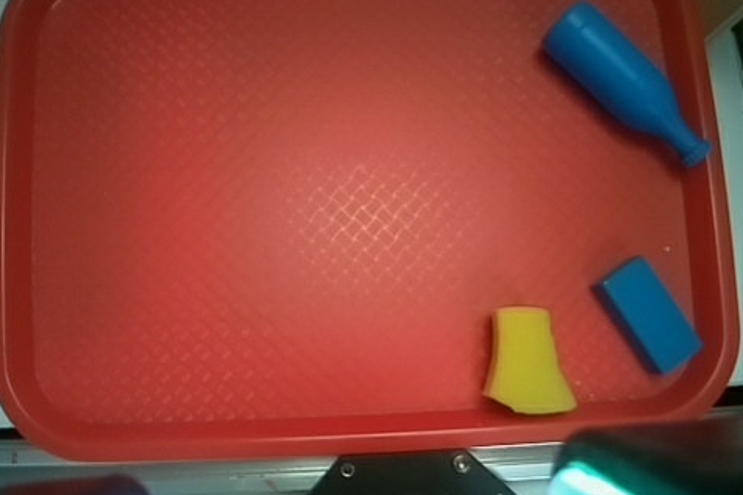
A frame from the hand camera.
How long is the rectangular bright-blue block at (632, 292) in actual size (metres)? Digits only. 0.062
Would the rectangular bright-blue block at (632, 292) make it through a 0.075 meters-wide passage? Yes
